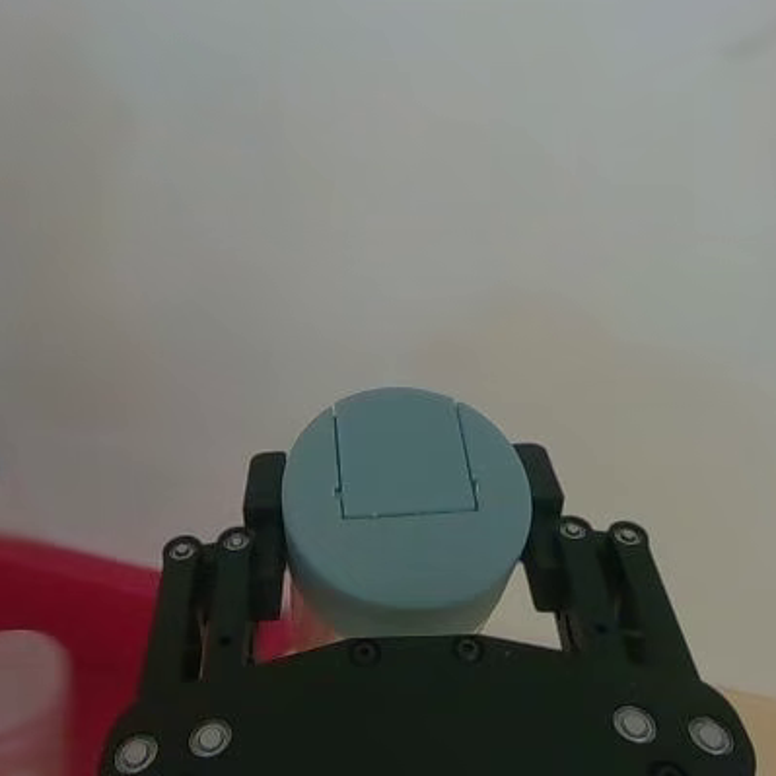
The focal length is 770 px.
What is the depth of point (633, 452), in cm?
30.4
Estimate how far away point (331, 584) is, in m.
0.140
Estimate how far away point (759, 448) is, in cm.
29.0
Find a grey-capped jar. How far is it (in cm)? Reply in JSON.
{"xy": [403, 524], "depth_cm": 14.7}
